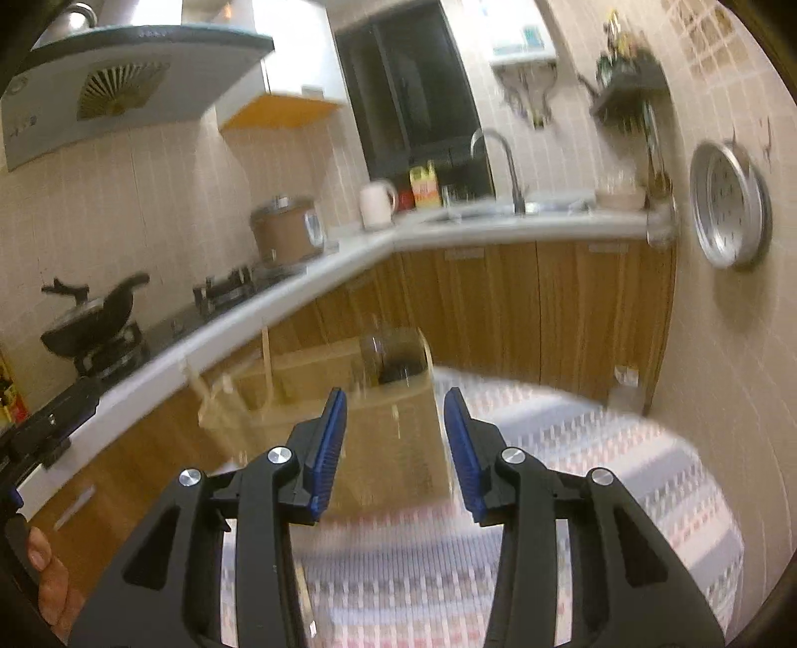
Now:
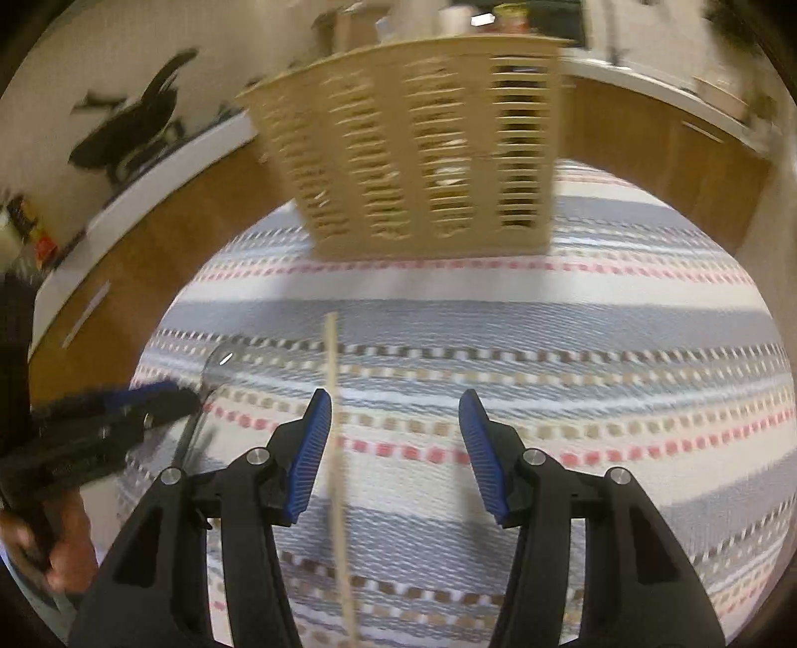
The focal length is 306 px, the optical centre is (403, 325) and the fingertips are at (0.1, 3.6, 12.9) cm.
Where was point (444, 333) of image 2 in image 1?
[380, 571]
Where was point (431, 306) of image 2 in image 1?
[368, 553]
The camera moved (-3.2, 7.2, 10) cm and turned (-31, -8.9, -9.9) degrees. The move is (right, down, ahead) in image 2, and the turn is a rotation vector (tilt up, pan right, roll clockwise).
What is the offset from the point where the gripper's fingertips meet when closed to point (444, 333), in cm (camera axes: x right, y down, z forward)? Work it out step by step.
Match in image 1: (380, 571)
Lens distortion: too large to triangulate
Depth by eye ≈ 18.1 cm
Right of the camera = (x − centre x) × depth / focal length = (444 − 403) × 18.1 / 306 = 2.4 cm
Down from the camera = (y − centre y) × depth / focal length = (333 − 325) × 18.1 / 306 = 0.5 cm
From the fingertips = (right, down, depth) − fingertips = (2.4, 0.5, 18.1) − (0.1, 3.6, 12.9) = (2.3, -3.1, 5.2) cm
Between the fingers? no
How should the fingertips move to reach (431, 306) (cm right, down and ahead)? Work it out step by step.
Match in image 1: (368, 553)
Lens distortion: too large to triangulate
Depth by eye ≈ 19.6 cm
Right of the camera = (x − centre x) × depth / focal length = (431 − 403) × 19.6 / 306 = 1.8 cm
Down from the camera = (y − centre y) × depth / focal length = (306 − 325) × 19.6 / 306 = -1.2 cm
From the fingertips = (right, down, depth) − fingertips = (1.8, -1.2, 19.6) − (0.1, 3.6, 12.9) = (1.7, -4.8, 6.7) cm
Between the fingers? no
